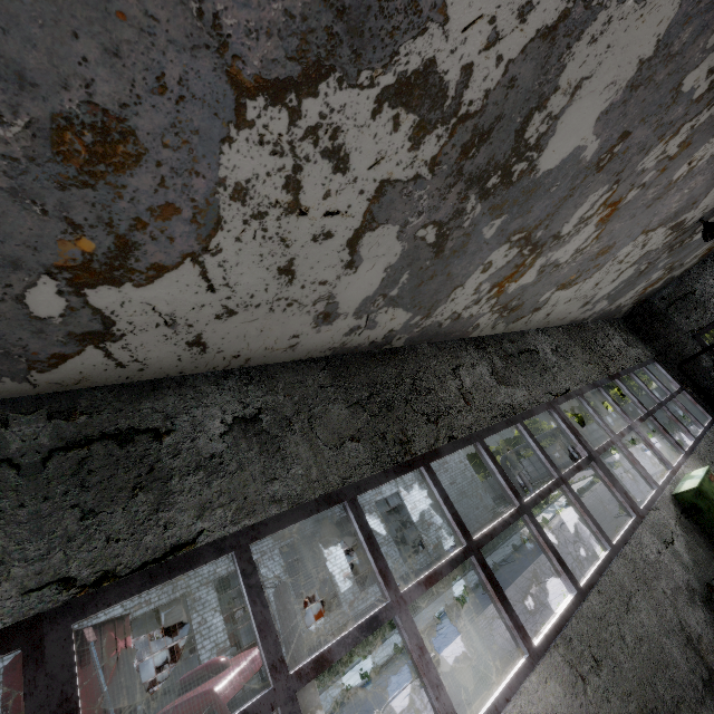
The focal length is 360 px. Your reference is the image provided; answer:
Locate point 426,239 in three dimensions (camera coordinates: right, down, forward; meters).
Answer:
(0.79, -1.34, 4.07)

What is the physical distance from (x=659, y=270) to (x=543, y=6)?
35.3 feet

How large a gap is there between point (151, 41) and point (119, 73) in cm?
22

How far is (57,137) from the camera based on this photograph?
1892mm

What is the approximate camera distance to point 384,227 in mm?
3590

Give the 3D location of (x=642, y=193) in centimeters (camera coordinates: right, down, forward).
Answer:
(452, -259, 566)

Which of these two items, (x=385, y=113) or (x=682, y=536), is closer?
(x=385, y=113)

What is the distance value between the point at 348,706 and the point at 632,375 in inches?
604

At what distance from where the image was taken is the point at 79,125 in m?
1.89

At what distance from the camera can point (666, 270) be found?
1069cm

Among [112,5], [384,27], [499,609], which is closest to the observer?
[112,5]

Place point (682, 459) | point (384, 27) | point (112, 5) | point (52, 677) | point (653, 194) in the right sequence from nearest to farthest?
1. point (112, 5)
2. point (384, 27)
3. point (52, 677)
4. point (653, 194)
5. point (682, 459)

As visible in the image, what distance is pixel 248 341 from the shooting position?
162 inches

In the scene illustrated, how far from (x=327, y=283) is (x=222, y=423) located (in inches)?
75.3

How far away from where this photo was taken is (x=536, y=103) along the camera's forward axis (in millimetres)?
3184

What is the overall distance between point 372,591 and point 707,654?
25.1 m

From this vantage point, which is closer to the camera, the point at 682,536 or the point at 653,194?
the point at 653,194

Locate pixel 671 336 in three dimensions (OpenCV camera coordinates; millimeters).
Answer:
(11182, -735, 12711)

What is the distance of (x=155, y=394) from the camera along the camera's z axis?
12.4ft

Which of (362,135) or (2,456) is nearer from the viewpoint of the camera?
(362,135)

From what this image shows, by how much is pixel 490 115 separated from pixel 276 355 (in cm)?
338

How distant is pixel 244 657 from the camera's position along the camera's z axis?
8023mm

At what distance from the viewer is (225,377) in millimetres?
4281
